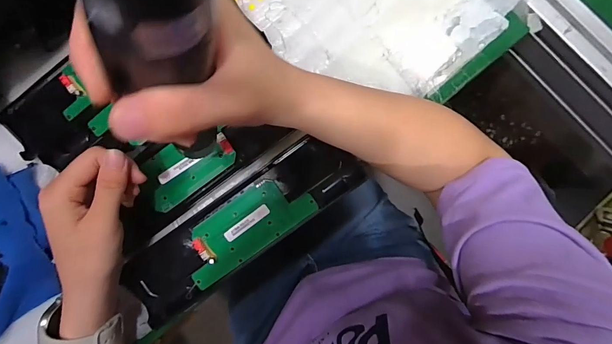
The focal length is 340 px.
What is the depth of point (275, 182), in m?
0.322
